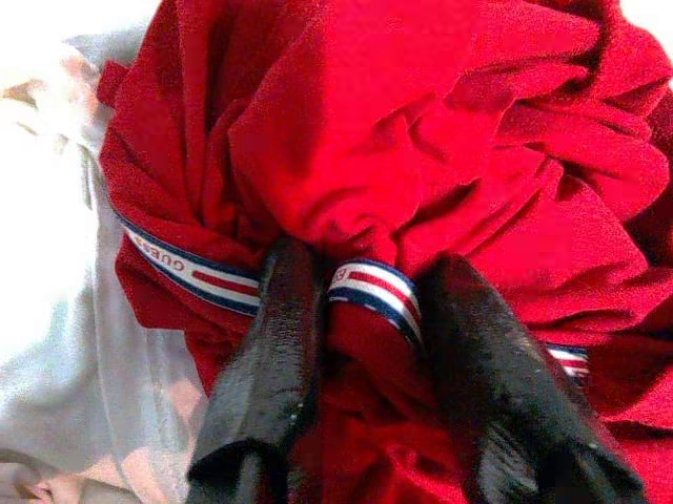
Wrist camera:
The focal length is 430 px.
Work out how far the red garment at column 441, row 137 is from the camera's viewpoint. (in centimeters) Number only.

8.7

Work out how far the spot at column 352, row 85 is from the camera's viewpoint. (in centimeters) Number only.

7.2

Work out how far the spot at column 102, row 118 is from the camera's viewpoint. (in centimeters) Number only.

11.7

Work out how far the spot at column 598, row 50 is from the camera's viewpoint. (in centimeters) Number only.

9.5

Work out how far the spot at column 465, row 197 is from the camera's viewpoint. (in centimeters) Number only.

9.3

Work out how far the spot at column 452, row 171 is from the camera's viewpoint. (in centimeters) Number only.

8.9

